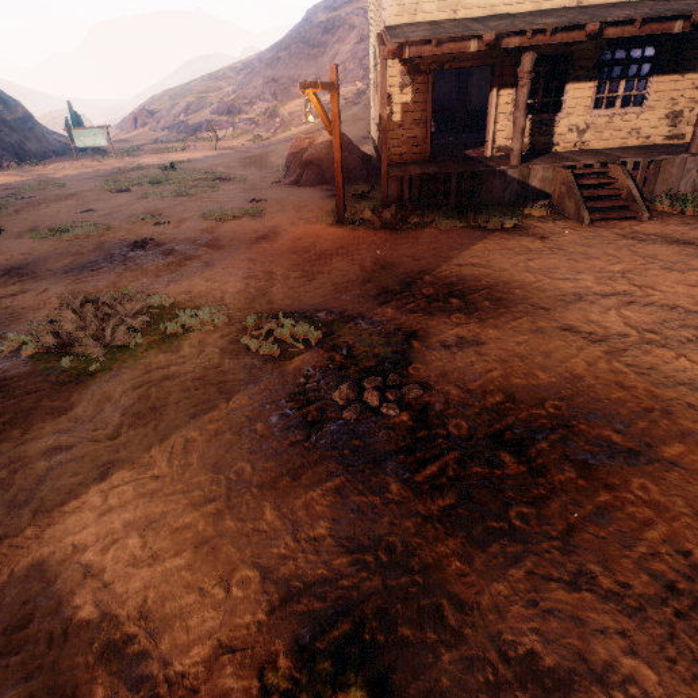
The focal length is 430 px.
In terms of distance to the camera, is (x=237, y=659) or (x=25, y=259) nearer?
(x=237, y=659)

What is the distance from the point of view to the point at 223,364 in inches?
204

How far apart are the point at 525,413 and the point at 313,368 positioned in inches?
88.8

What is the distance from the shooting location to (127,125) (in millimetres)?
54971

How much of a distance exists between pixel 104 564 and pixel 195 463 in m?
1.00

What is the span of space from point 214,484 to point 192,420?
95cm

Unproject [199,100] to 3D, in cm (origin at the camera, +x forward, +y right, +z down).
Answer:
(5159, -1898, -3144)

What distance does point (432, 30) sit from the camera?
908cm

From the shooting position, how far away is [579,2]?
1011 cm

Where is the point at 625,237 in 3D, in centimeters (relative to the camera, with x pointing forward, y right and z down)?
(846, 522, -215)

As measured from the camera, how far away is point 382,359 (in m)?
5.16

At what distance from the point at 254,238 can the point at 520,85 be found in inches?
269

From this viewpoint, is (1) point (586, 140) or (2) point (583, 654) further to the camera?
(1) point (586, 140)

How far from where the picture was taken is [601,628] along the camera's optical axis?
2.65 m

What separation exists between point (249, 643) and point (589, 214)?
9889 millimetres

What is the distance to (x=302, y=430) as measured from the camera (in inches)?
162

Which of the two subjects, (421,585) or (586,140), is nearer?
(421,585)

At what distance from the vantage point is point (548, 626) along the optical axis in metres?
2.66

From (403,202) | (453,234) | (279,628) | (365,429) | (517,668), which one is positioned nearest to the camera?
(517,668)

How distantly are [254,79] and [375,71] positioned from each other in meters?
39.3

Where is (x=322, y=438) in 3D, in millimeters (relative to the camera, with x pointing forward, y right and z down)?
(4035, -258, 813)

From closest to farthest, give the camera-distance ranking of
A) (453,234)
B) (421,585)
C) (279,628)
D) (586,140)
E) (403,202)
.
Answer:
(279,628) < (421,585) < (453,234) < (403,202) < (586,140)

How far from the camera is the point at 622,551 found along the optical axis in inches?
119
